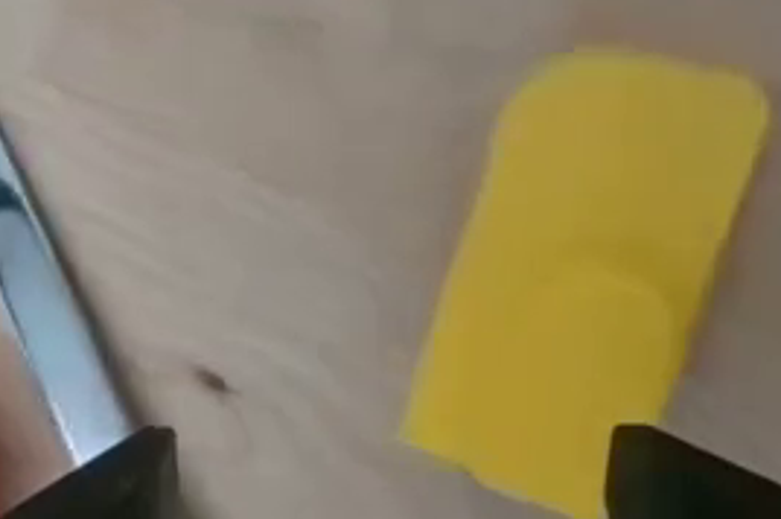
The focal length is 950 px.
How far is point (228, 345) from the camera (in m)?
0.150
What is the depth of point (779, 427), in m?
0.123
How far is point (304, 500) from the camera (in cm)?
15.3
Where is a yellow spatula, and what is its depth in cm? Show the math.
Pixel: (587, 278)
Edges: (504, 493), (657, 55)
Size in the image = √((657 − 504)² + (493 − 55)²) = 464 px
Real size ≈ 6.1 cm
Distance from the camera = focal length × real size / size in the image = 950 × 6.1 / 464 = 12.5 cm
